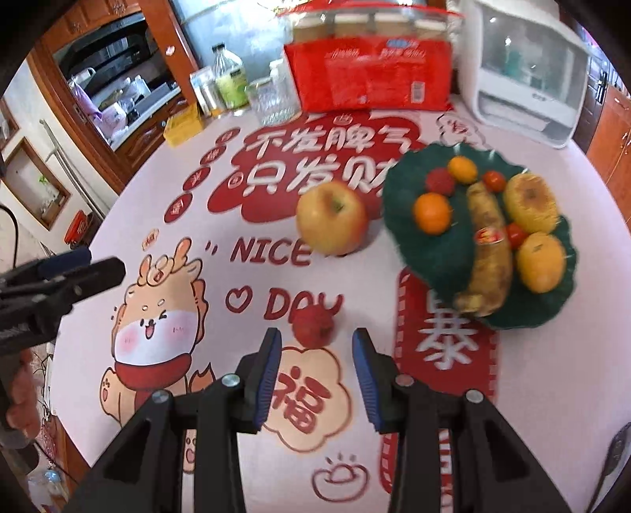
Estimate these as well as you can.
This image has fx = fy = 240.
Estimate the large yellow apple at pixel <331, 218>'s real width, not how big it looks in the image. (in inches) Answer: Approximately 2.4 in.
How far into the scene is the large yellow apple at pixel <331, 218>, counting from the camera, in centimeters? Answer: Approximately 18.9 cm.
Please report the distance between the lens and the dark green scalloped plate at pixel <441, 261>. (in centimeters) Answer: Close to 19.3 cm.
